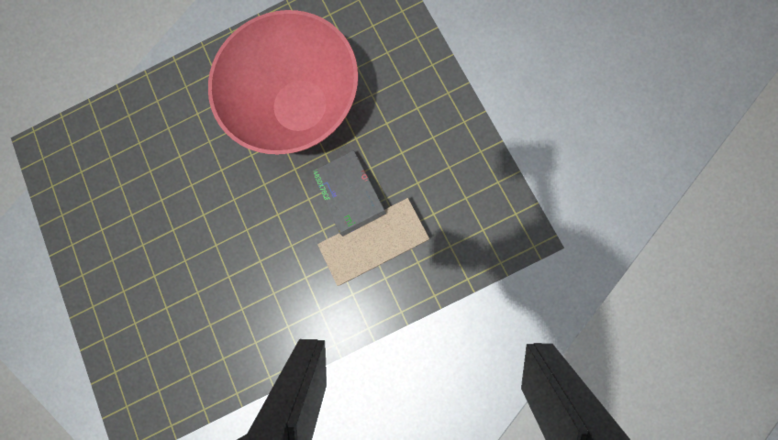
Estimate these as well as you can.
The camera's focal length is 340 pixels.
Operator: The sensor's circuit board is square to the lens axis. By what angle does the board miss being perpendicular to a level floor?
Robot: ~81 degrees
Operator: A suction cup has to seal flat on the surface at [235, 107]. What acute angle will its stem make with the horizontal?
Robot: ~36 degrees
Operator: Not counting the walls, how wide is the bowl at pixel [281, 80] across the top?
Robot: ~14 cm
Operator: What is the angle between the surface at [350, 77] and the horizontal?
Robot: ~60 degrees
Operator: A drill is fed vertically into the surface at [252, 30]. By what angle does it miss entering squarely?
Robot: ~67 degrees
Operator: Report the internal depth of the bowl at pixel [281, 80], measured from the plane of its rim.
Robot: ~5 cm
